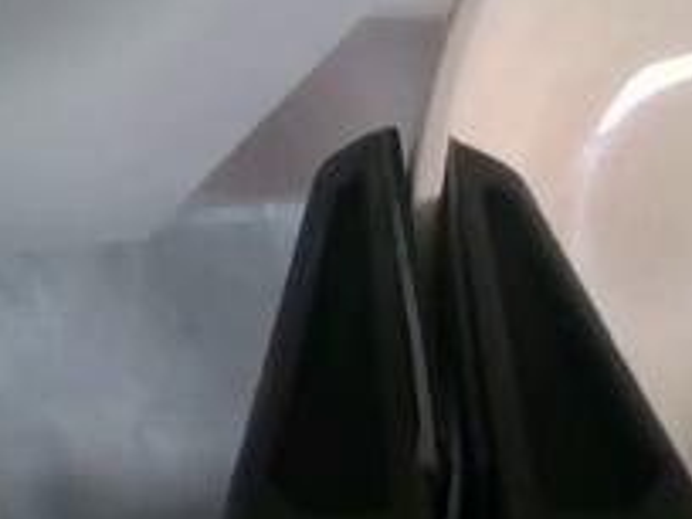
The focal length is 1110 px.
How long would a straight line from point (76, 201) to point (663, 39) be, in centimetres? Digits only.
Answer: 47.5
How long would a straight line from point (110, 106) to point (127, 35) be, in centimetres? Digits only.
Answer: 7.5
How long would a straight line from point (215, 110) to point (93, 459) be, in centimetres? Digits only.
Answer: 35.9
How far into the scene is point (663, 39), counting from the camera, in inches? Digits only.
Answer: 6.4
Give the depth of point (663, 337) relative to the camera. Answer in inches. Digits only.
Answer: 6.7
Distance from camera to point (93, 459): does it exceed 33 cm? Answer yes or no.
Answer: yes
